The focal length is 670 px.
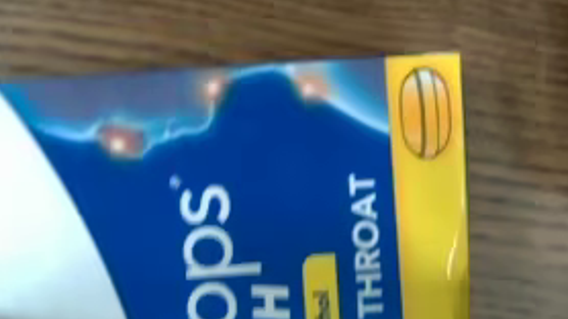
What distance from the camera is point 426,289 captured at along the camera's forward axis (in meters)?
0.109

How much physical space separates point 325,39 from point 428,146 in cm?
3.6

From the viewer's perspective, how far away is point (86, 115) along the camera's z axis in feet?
0.340

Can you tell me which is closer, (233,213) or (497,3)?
(233,213)

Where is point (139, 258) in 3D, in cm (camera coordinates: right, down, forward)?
(-2.3, 1.6, 10.5)

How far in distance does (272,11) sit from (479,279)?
6.9 centimetres

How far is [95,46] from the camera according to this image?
131 mm

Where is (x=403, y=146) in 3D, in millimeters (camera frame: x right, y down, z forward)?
(19, -2, 108)

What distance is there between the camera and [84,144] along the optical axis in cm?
10.4

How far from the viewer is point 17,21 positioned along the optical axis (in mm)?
130

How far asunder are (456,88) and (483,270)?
1.84 inches

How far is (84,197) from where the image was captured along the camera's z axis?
4.10 inches

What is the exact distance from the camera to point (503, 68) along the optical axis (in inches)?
5.30

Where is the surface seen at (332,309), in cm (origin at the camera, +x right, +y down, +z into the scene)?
(0.8, 2.4, 10.8)

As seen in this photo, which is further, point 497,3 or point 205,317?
point 497,3

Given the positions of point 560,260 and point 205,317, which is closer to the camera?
point 205,317

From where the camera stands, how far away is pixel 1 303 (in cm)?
10.5

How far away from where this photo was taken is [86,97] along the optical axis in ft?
0.340

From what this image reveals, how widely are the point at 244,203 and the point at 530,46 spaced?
0.229ft
